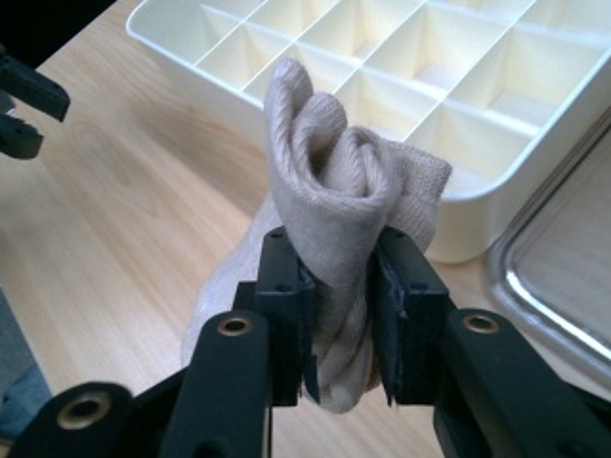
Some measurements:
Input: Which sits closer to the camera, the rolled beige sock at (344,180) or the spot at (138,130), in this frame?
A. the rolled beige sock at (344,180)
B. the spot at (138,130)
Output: A. the rolled beige sock at (344,180)
